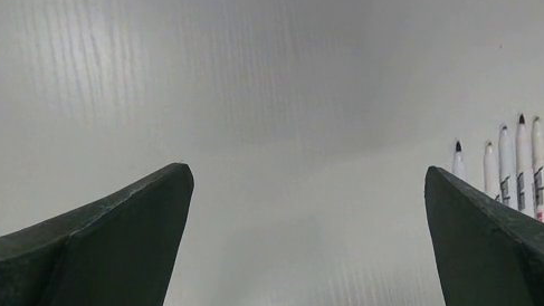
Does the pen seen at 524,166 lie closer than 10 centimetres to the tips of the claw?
no
